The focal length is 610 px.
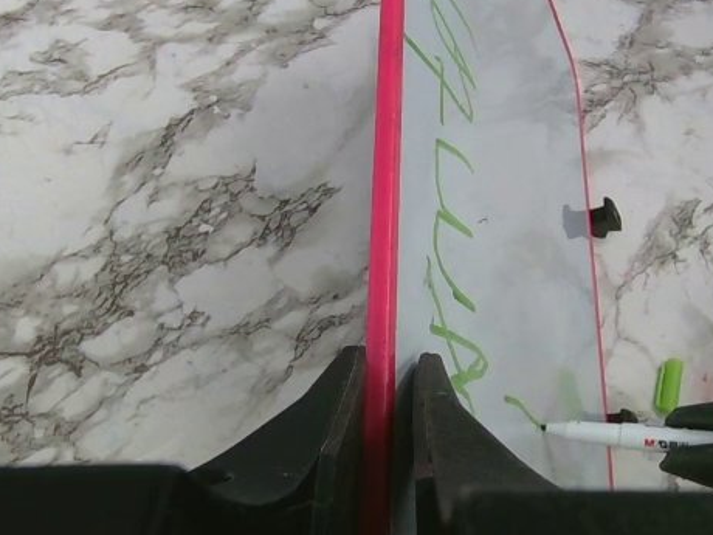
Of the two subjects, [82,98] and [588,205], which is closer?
[82,98]

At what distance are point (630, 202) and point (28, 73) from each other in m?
0.430

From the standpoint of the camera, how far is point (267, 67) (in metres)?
0.434

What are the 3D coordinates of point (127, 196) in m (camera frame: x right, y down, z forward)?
(-0.136, -0.042, 0.379)

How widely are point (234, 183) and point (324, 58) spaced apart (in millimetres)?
123

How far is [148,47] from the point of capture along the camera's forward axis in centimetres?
41.9

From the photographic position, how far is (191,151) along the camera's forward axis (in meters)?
0.399

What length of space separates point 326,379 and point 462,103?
12.5 centimetres

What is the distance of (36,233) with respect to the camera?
14.20 inches

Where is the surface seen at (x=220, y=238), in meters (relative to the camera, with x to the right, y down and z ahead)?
(-0.082, -0.018, 0.382)

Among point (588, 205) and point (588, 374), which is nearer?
point (588, 374)

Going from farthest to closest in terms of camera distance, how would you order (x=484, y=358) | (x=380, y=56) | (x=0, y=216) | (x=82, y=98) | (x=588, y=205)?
(x=588, y=205)
(x=82, y=98)
(x=0, y=216)
(x=484, y=358)
(x=380, y=56)

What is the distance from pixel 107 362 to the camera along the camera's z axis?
34.2cm

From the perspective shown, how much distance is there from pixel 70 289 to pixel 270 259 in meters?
0.112

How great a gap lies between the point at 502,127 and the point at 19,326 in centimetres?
27.3

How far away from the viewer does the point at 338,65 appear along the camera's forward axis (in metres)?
0.448

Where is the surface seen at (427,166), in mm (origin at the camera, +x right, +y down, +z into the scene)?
(20, -28, 170)

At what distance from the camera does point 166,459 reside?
13.01 inches

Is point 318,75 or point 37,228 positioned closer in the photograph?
point 37,228

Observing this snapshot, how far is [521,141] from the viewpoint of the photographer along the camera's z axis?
275 mm

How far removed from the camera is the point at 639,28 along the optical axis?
21.42 inches

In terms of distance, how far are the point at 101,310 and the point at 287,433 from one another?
0.955 feet

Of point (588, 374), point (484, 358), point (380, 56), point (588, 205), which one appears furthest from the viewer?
point (588, 205)
